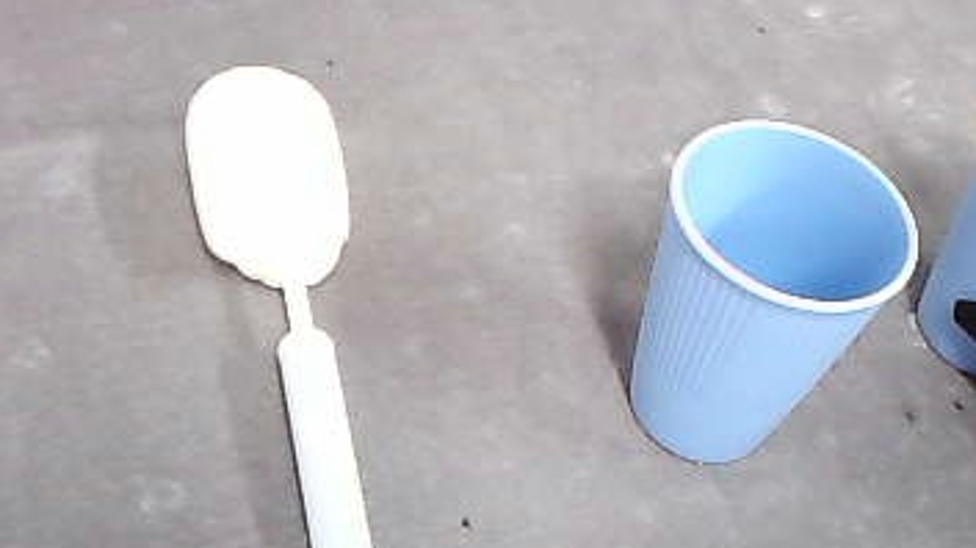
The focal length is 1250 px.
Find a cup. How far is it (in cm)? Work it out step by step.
Pixel: (786, 239)
Opposite edges: (745, 454), (810, 131)
Size in pixels = √((810 − 745)² + (454 − 131)²) = 329 px
Actual size ≈ 11.7 cm
Distance = focal length × actual size / size in pixels = 1250 × 11.7 / 329 = 44.5 cm
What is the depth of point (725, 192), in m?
0.43
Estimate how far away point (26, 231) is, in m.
0.46
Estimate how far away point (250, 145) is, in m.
0.44
